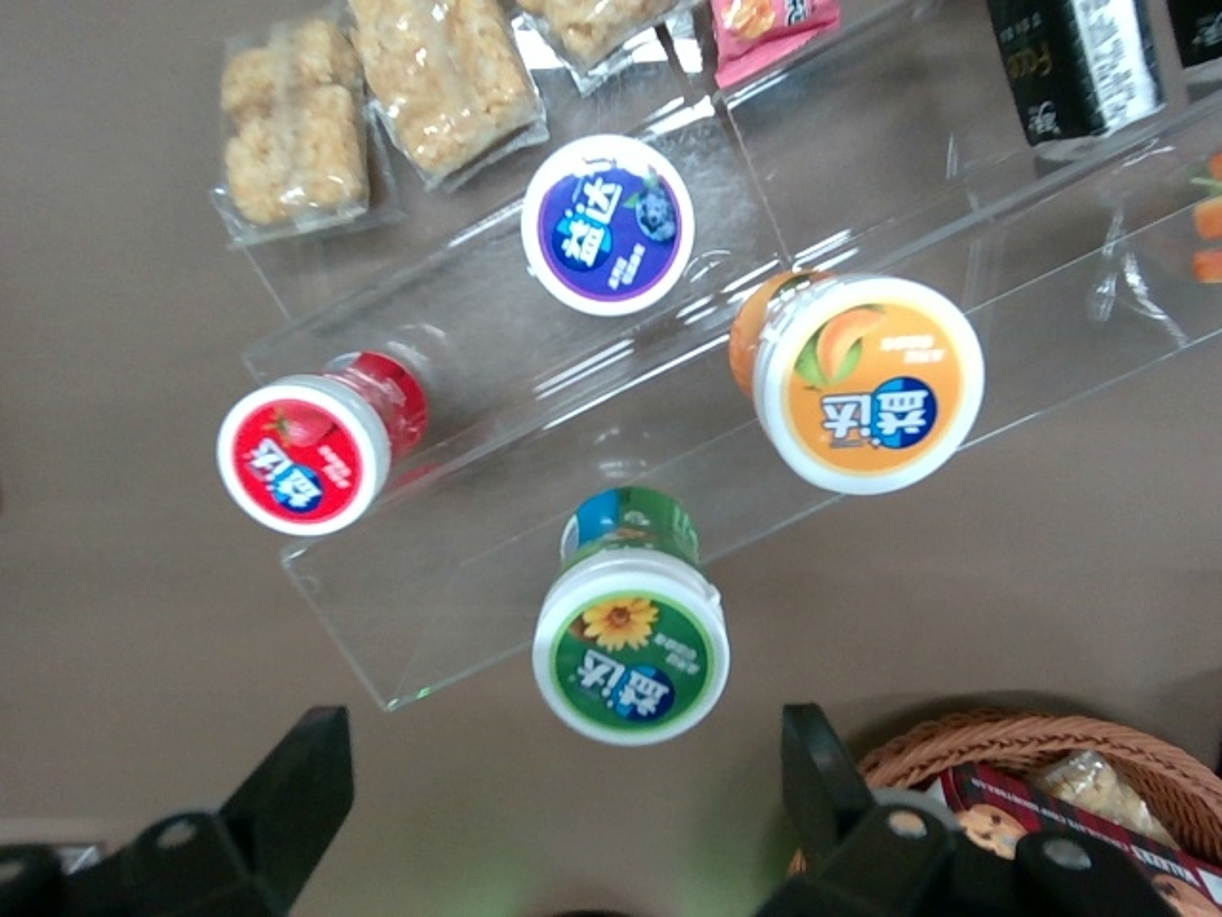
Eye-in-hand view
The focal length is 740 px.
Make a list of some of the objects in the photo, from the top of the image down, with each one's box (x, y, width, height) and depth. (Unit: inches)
- black snack packet: [989, 0, 174, 145]; 9.7 in
- brown wicker basket: [861, 711, 361, 153]; 17.2 in
- red cookie package: [928, 764, 294, 153]; 15.6 in

